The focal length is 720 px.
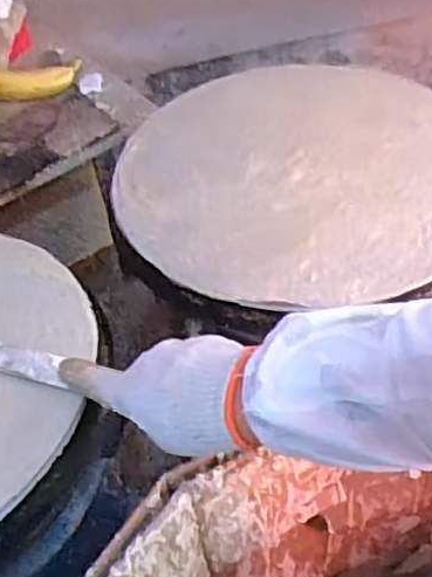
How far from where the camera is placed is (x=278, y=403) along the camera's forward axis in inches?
17.02

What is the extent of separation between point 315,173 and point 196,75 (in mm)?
676

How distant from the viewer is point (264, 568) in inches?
33.43

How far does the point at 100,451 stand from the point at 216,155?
1.151 ft

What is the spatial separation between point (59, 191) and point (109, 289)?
0.281m

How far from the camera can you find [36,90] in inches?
41.25

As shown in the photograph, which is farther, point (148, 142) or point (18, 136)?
point (18, 136)

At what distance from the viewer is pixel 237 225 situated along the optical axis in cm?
70.0

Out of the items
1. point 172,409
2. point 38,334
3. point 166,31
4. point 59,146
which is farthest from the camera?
point 166,31

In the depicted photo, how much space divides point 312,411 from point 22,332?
0.312 metres

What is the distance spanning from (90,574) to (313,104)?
1.817 ft

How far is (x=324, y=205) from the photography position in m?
0.700

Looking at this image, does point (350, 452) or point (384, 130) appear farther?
point (384, 130)

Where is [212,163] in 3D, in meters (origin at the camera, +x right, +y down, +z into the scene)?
(-0.004, -0.131, 0.772)

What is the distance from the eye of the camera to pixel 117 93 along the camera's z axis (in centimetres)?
105.0

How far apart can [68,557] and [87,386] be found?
7.68 inches

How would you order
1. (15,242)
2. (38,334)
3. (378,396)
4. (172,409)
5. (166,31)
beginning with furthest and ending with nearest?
(166,31), (15,242), (38,334), (172,409), (378,396)

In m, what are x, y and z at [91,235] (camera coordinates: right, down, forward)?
(-0.188, -0.078, 1.098)

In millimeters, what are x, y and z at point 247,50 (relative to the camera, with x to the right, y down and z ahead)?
(57, -425, 1334)

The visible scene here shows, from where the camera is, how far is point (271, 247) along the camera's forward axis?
0.675 m

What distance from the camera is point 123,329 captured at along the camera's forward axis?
4.450 feet

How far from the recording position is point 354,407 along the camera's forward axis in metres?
0.423

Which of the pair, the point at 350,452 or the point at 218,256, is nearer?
the point at 350,452
